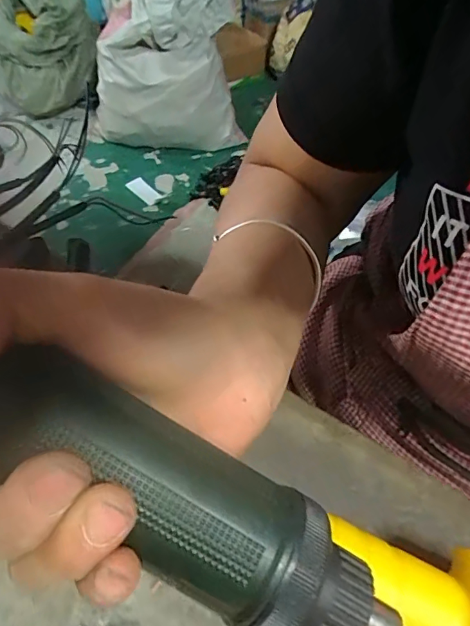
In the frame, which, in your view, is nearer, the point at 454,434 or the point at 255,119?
the point at 454,434

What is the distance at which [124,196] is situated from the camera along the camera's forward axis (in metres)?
1.701

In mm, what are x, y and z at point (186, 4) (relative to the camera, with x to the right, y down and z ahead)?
(-173, -1105, 1571)

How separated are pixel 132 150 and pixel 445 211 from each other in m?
1.849

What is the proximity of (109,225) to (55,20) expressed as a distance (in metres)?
0.957

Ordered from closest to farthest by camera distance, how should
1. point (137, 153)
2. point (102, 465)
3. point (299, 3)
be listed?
point (102, 465) < point (137, 153) < point (299, 3)

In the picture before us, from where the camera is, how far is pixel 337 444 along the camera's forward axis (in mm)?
248

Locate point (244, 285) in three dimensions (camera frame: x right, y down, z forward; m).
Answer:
(0.004, -0.012, 0.190)

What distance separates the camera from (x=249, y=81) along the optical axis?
7.542 ft

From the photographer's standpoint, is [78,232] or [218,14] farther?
[218,14]

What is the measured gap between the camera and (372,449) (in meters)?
0.250

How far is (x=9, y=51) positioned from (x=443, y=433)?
202.3 centimetres

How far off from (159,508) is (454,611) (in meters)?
0.116

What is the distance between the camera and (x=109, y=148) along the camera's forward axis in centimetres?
185.5

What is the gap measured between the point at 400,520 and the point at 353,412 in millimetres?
160

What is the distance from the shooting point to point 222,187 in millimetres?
1613

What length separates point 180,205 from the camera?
1.684m

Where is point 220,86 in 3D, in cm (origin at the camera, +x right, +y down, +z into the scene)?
(-5.9, -89.7, 174.8)

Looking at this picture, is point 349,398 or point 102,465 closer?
point 102,465

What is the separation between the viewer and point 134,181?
1.764 m

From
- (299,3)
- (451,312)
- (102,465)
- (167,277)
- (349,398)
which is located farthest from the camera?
(299,3)

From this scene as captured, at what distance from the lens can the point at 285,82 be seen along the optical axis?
0.269m

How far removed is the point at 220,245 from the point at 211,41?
66.89 inches
